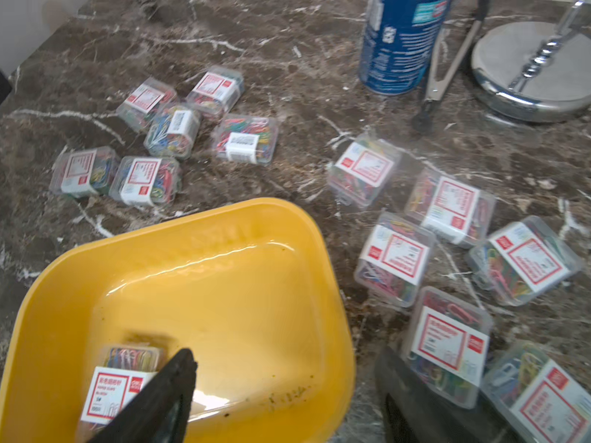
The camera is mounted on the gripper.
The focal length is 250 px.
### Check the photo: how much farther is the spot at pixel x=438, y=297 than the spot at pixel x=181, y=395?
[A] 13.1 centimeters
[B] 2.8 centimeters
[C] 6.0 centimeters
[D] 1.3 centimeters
A

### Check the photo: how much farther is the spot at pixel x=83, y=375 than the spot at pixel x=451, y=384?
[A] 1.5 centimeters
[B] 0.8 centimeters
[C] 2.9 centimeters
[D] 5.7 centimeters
C

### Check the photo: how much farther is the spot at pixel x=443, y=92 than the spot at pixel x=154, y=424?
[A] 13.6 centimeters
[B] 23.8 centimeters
B

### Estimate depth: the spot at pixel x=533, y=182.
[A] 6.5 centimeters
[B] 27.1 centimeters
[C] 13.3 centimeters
B

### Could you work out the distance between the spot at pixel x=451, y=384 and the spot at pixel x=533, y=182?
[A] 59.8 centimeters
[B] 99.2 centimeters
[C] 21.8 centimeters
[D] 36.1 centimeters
C

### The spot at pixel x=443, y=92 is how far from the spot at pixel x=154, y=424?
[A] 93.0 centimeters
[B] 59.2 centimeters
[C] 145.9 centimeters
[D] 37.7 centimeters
D

